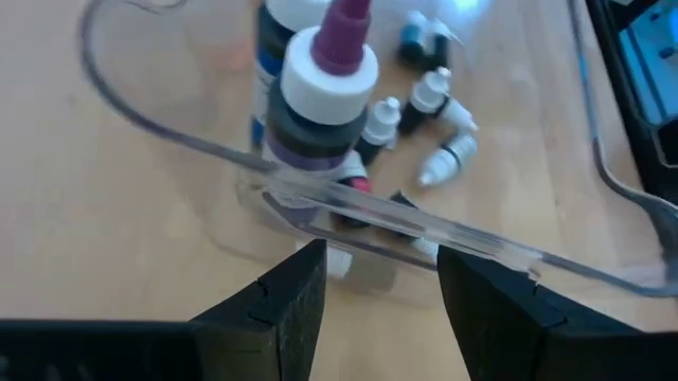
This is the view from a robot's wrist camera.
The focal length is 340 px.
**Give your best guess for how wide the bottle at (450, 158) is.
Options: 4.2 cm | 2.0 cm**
2.0 cm

